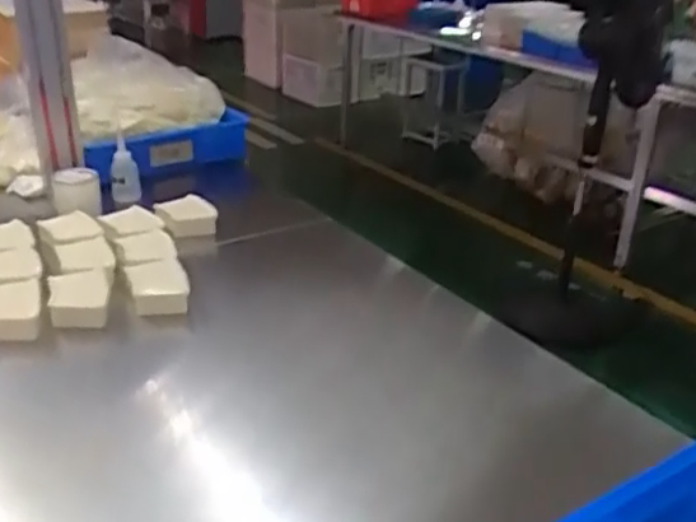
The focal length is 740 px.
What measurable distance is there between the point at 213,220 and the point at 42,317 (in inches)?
16.26

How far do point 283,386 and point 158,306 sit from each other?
1.216 ft

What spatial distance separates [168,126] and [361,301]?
615 mm

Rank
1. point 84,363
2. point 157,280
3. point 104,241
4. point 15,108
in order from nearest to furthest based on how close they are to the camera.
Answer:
point 84,363
point 157,280
point 104,241
point 15,108

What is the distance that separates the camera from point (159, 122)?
5.155 feet

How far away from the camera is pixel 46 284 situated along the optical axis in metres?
1.099

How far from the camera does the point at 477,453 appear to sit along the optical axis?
4.352ft

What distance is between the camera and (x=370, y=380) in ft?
4.517

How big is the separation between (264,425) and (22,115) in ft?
3.052

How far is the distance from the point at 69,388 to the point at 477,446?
2.292ft

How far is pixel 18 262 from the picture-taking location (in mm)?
1153

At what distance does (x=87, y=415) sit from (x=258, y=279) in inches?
14.55

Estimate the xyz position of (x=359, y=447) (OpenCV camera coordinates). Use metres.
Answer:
(0.022, 0.357, 1.422)

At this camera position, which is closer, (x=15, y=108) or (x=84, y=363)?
(x=84, y=363)

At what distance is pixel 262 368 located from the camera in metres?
1.407

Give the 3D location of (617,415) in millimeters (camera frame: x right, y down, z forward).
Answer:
(440, 253, 1228)

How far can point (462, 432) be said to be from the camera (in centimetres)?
131.8

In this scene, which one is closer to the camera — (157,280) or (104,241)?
(157,280)

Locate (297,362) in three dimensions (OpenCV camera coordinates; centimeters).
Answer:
(-9.5, 18.9, 138.4)

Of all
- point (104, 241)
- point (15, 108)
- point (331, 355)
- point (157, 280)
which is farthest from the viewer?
point (15, 108)

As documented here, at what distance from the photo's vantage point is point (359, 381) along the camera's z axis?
4.565 feet

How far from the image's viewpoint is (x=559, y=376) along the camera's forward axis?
121.6 cm

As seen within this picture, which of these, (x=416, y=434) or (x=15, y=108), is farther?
(x=15, y=108)
